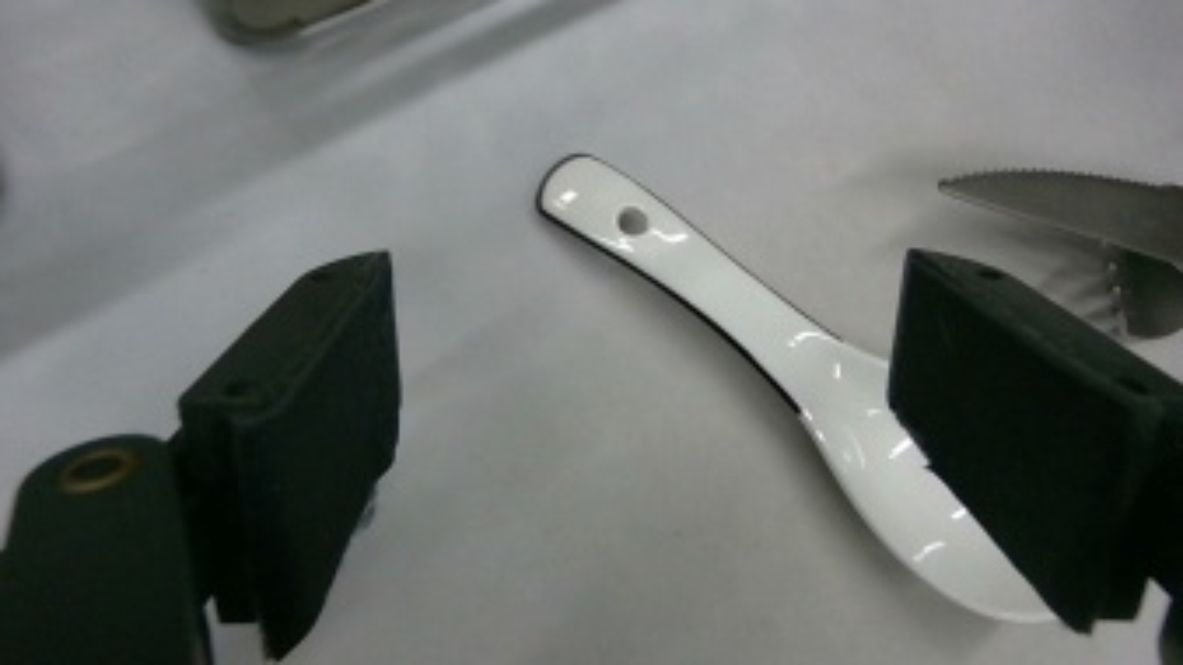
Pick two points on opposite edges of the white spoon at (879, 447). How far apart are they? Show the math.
Physical size ~ 14.2 cm
Endpoints: (580, 157), (1052, 616)
Size in the image = sqrt((1052 - 580)**2 + (616 - 157)**2) = 658 px
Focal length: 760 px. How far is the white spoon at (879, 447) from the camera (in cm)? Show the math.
Distance = focal length * physical size / size in the image = 760 * 14.2 / 658 = 16.4 cm
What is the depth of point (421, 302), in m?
0.149
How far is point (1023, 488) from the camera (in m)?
0.079
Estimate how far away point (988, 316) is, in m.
0.083
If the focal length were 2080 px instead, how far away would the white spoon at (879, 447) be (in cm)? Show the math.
Distance = focal length * physical size / size in the image = 2080 * 14.2 / 658 = 44.9 cm
